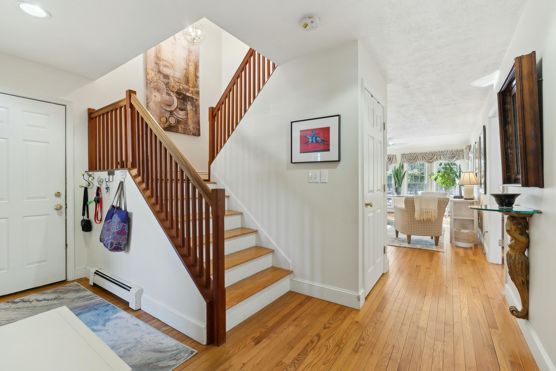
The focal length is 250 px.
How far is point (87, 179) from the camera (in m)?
2.831
